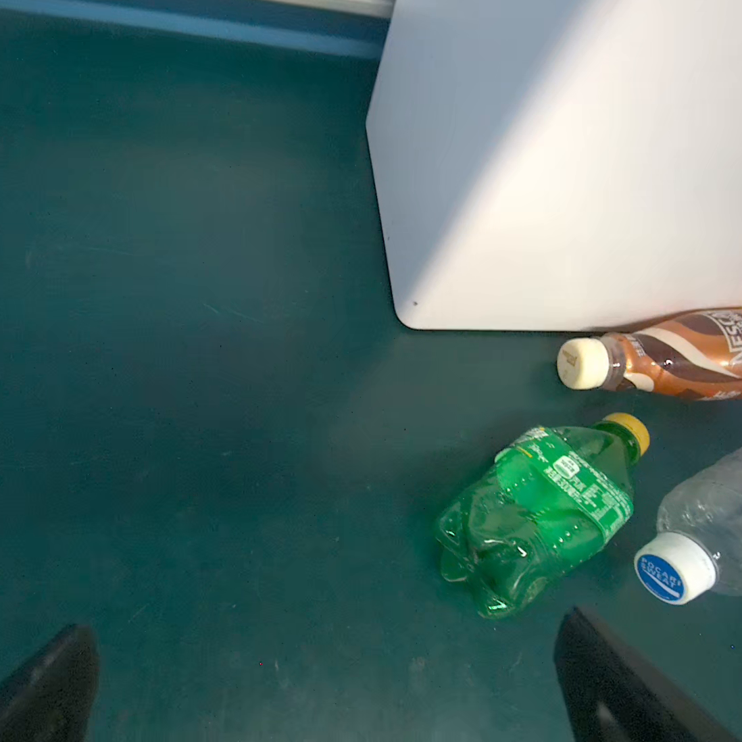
1. With respect to the gripper, is the blue-and-white cap at pixel x=677, y=568 located on the left or on the right?
(1) right
(2) left
(1)
2. Along the approach direction, how far must the gripper still advance to reach the blue-and-white cap at pixel x=677, y=568?
(1) 4 in
(2) 12 in
(3) 7 in
(4) 2 in
(1)
